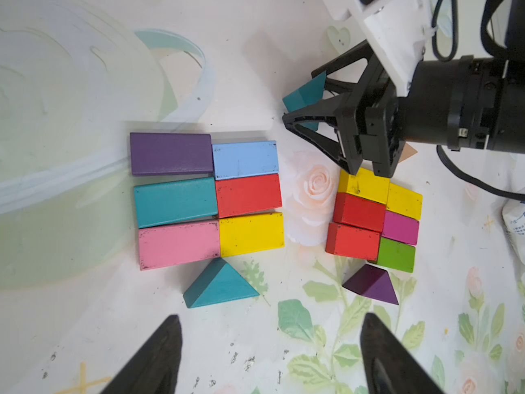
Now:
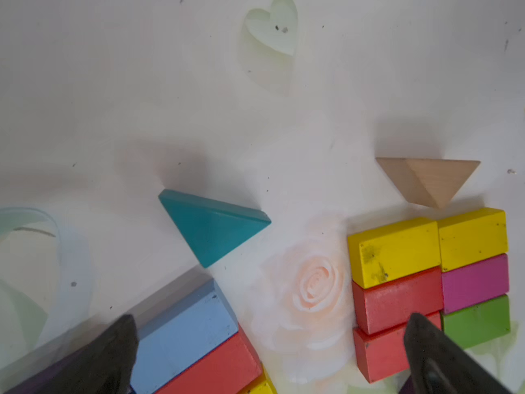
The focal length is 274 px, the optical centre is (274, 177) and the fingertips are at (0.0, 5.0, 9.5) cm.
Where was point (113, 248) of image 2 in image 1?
[227, 93]
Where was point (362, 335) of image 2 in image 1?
[336, 222]
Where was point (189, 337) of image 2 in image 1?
[253, 158]
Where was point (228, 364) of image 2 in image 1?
[266, 189]
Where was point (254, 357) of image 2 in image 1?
[279, 195]
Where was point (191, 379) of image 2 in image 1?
[245, 184]
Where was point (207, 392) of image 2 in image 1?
[250, 199]
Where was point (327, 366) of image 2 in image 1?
[309, 238]
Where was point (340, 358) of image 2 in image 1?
[317, 238]
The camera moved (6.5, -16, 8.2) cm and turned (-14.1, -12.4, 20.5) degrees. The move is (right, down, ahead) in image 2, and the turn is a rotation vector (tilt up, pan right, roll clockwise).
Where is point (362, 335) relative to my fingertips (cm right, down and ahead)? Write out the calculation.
Match in image 1: (336, 222)
Lens distortion: small
Without the rotation = (336, 222) rotated by (14.1, 12.4, -20.5) degrees = (402, 118)
Shift in y = 118 - 335 = -217 px
Pixels from centre = 118 - 177 = -59 px
Depth = (focal length * move down - pixels from centre * move ahead) / shift = (274 * (-16) - (-59) * 8.2) / (-217) = (-4384 - (-483.8)) / (-217) = -3900.2 / (-217) = 18.0 cm
Right of the camera ~ 5.8 cm
Down from the camera ~ 9.8 cm
From the fingertips = (right, down, depth) - fingertips = (5.8, 9.8, 18.0) - (0.0, 5.0, 9.5) = (5.8, 4.8, 8.5) cm
Is that point where the fingertips would close? no
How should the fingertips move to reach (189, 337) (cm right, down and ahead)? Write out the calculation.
Match in image 1: (253, 158)
Lens distortion: small
Without the rotation = (253, 158) rotated by (14.1, 12.4, -20.5) degrees = (294, 87)
Shift in y = 87 - 337 = -250 px
Pixels from centre = 87 - 177 = -90 px
Depth = (focal length * move down - pixels from centre * move ahead) / shift = (274 * (-16) - (-90) * 8.2) / (-250) = (-4384 - (-738)) / (-250) = -3646 / (-250) = 14.6 cm
Right of the camera ~ -4.5 cm
Down from the camera ~ 8.0 cm
From the fingertips = (right, down, depth) - fingertips = (-4.5, 8.0, 14.6) - (0.0, 5.0, 9.5) = (-4.5, 3.0, 5.1) cm
Is that point where the fingertips would close? no
